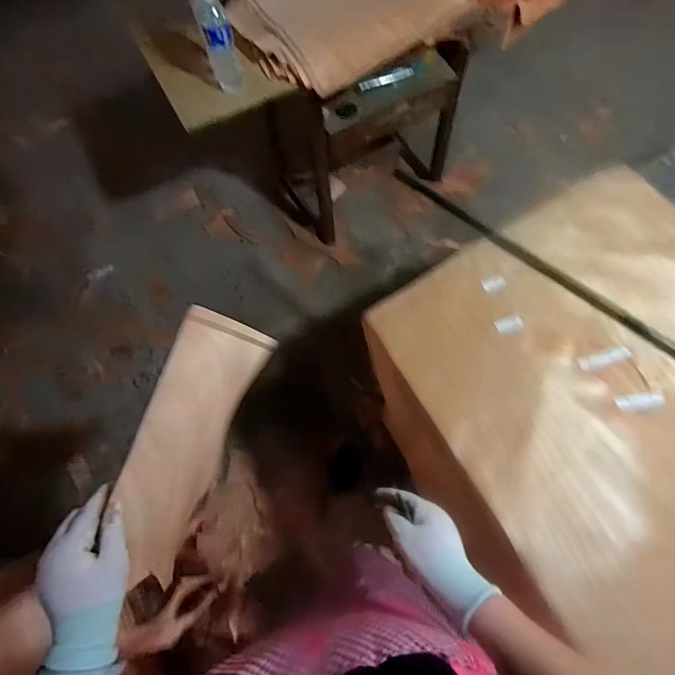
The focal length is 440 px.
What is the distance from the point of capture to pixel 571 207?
2.529ft

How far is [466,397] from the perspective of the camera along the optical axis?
2.211 feet

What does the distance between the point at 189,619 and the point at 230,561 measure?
0.311 m

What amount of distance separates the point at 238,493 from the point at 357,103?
1.238 m

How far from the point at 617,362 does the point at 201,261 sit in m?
1.630

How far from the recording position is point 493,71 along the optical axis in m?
2.239

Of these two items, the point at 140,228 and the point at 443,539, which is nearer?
the point at 443,539

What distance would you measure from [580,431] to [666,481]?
0.122 m

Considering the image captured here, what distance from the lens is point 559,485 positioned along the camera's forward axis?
0.626 metres

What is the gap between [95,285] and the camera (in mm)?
1831

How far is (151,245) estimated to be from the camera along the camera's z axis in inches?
74.65

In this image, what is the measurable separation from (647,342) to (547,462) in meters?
0.244

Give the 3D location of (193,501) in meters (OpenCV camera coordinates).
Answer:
(-0.184, 0.209, 0.565)

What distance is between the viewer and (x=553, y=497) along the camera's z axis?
0.623m

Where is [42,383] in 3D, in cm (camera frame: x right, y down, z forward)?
(-108.8, 16.8, 163.1)

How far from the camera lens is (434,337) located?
0.707 metres

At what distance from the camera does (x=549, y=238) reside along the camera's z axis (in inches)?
30.88

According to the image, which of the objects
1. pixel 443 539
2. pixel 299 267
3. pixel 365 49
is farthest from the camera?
pixel 299 267

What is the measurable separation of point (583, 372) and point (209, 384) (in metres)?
0.543

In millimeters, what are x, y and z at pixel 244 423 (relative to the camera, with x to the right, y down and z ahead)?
(-307, 285, 1460)

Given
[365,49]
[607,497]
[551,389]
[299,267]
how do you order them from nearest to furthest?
[607,497], [551,389], [365,49], [299,267]

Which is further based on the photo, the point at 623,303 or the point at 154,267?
the point at 154,267

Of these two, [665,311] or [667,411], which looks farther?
[665,311]
